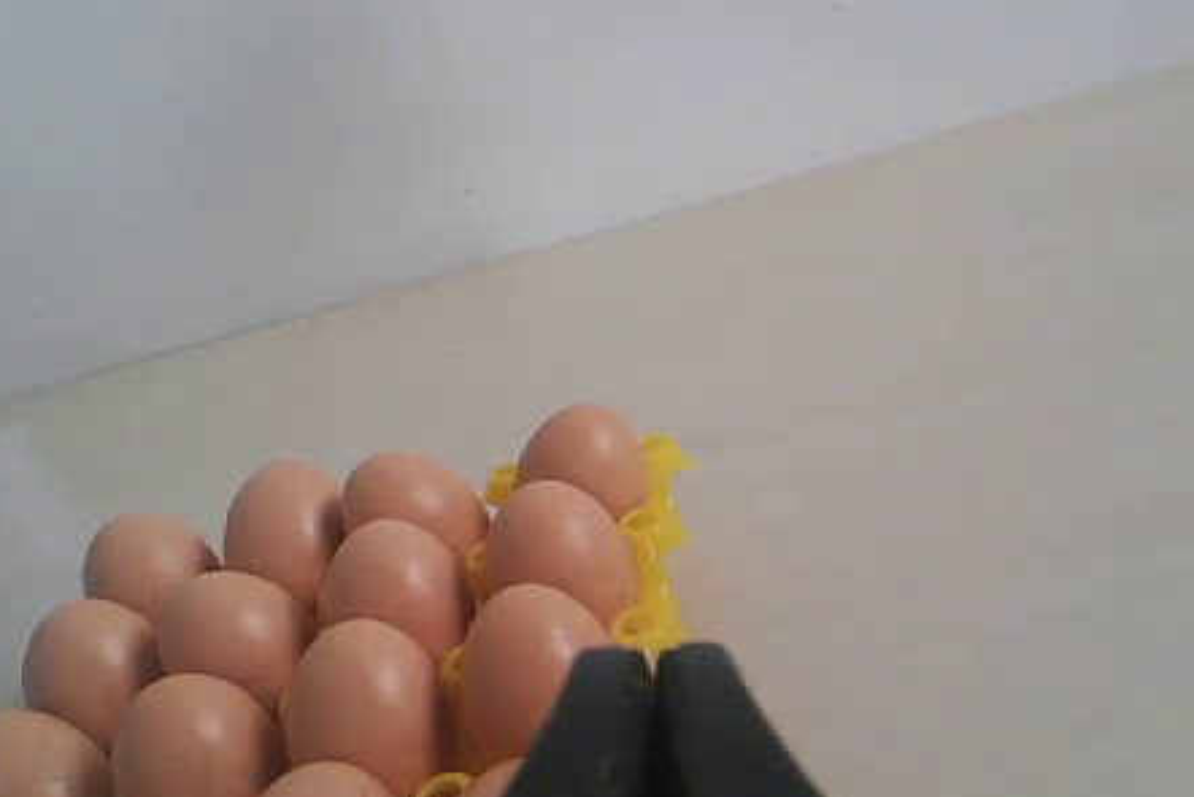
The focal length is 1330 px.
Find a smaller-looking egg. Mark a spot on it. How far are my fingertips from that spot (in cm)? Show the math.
Where the fingertips would meet: pixel (650, 751), depth ≈ 12.0 cm
Smaller-looking egg: pixel (525, 641), depth ≈ 32.8 cm
Forward = object depth − fingertip depth = 32.8 − 12.0 = 20.8 cm
Right of the fingertips ≈ -2.8 cm
Down from the fingertips ≈ 3.1 cm
Total distance = √(forward² + right² + down²) = √(20.8² + (-2.8)² + 3.1²) = 21.2 cm
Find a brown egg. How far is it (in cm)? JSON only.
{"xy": [22, 779], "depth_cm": 35.2}
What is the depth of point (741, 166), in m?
0.698
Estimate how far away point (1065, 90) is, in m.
0.680
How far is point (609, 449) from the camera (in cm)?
40.6
